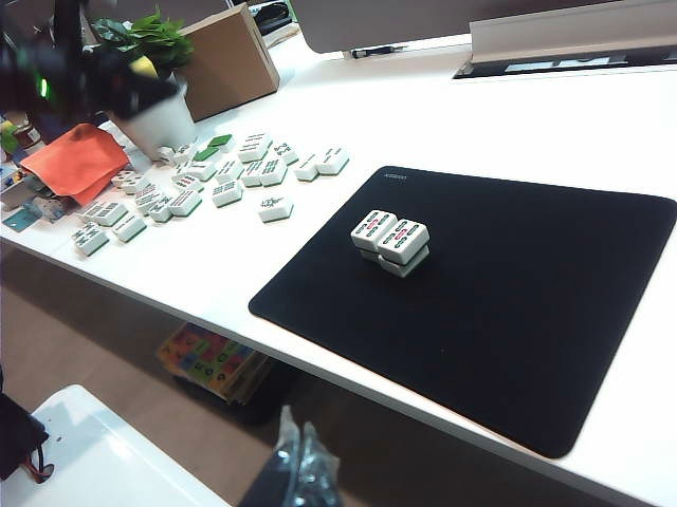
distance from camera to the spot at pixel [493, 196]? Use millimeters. Approx. 549 millimeters.
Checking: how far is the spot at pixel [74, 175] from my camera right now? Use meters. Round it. Approx. 0.92 meters.
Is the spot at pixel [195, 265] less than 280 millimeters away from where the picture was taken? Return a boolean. False
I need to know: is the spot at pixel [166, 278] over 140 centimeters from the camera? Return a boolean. False
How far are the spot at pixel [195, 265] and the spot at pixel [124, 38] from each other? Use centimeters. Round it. Approx. 49 centimeters.
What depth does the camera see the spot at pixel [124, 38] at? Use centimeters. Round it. Approx. 87 centimeters.
